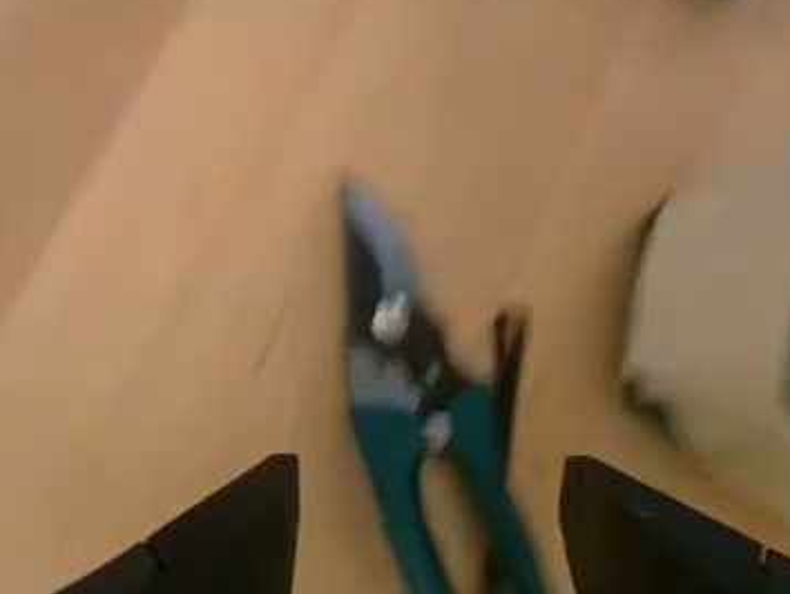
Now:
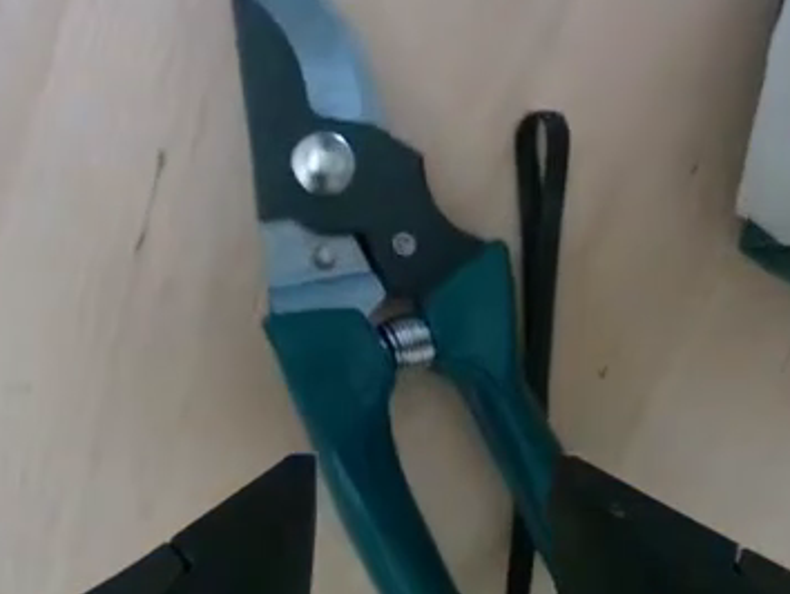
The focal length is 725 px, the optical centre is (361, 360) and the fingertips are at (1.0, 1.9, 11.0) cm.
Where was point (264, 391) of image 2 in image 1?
[334, 473]
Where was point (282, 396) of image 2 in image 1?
[354, 463]
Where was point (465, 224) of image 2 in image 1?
[465, 374]
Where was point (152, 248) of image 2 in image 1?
[267, 368]
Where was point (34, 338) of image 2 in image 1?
[176, 419]
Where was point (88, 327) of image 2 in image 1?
[214, 415]
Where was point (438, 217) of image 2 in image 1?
[450, 366]
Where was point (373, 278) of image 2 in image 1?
[417, 389]
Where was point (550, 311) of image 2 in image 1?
[509, 435]
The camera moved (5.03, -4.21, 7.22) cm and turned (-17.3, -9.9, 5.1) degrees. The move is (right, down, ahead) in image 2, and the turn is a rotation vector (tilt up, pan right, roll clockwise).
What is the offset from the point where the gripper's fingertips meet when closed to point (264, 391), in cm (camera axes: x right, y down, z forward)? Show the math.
Same point in image 1: (334, 473)
Lens distortion: small
With the camera's turn undone = (334, 473) rotated by (17.3, 9.9, -5.1) degrees = (461, 248)
Parallax in x = 461 - 264 = 197 px
Pixels from centre = 461 - 361 = 100 px
Depth = (focal length × move right - pixels from centre × move ahead) / parallax = (725 × 5.03 - 100 × 7.22) / 197 = (3646.75 - 722) / 197 = 2924.75 / 197 = 14.8 cm
Right of the camera = (x - centre x) × depth / focal length = (264 - 361) × 14.8 / 725 = -2.0 cm
Down from the camera = (y - centre y) × depth / focal length = (391 - 360) × 14.8 / 725 = 0.6 cm
Offset = (right, down, depth) - fingertips = (-2.0, 0.6, 14.8) - (1.0, 1.9, 11.0) = (-3.0, -1.3, 3.8) cm
Between the fingers? no
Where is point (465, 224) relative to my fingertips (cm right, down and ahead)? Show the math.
Same point in image 1: (465, 374)
Lens distortion: small
With the camera's turn undone = (465, 374) rotated by (17.3, 9.9, -5.1) degrees = (597, 129)
Parallax in x = 597 - 465 = 132 px
Pixels from centre = 597 - 361 = 236 px
Depth = (focal length × move right - pixels from centre × move ahead) / parallax = (725 × 5.03 - 236 × 7.22) / 132 = (3646.75 - 1703.92) / 132 = 1942.83 / 132 = 14.7 cm
Right of the camera = (x - centre x) × depth / focal length = (465 - 361) × 14.7 / 725 = 2.1 cm
Down from the camera = (y - centre y) × depth / focal length = (224 - 360) × 14.7 / 725 = -2.8 cm
Offset = (right, down, depth) - fingertips = (2.1, -2.8, 14.7) - (1.0, 1.9, 11.0) = (1.1, -4.7, 3.7) cm
Between the fingers? no
